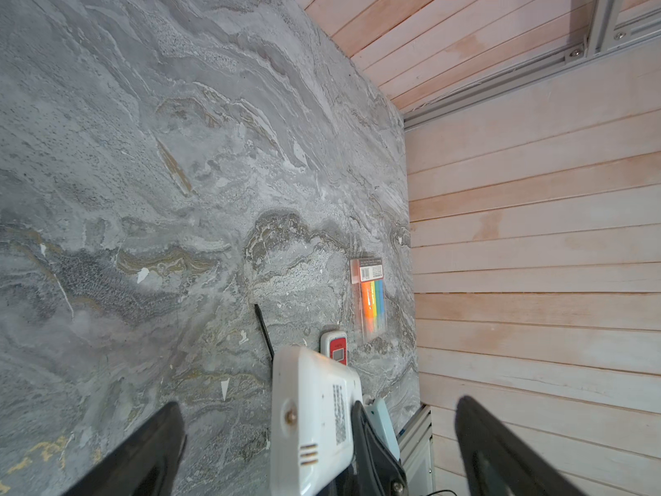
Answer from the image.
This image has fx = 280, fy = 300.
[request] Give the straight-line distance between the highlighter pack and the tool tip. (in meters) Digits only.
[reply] 0.417
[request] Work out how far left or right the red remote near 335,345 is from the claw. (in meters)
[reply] right by 0.029
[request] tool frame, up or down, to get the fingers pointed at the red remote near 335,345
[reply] down
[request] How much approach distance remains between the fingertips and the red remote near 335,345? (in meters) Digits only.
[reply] 0.244
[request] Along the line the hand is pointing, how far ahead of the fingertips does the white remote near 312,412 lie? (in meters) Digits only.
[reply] 0.019
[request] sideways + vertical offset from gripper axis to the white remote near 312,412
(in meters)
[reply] left by 0.001, down by 0.025
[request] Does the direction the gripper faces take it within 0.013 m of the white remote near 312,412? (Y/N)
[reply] N
